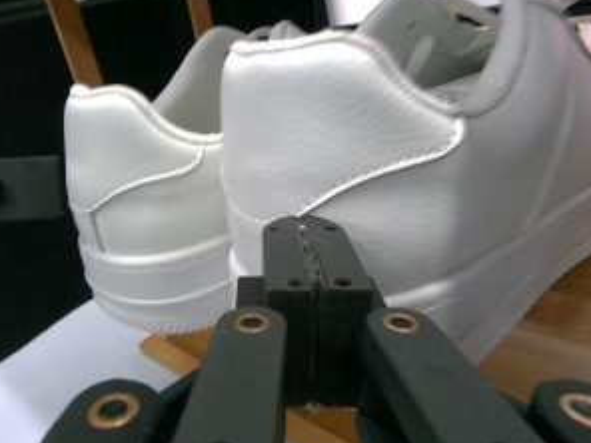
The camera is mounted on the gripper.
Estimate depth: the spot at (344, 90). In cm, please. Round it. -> 9cm.
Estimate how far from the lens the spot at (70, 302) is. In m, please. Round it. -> 1.24m.
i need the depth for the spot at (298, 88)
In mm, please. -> 93mm.
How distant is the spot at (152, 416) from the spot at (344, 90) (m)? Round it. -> 0.07m.
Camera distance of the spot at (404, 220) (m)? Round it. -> 0.10m.
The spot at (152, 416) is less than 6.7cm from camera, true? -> Yes.
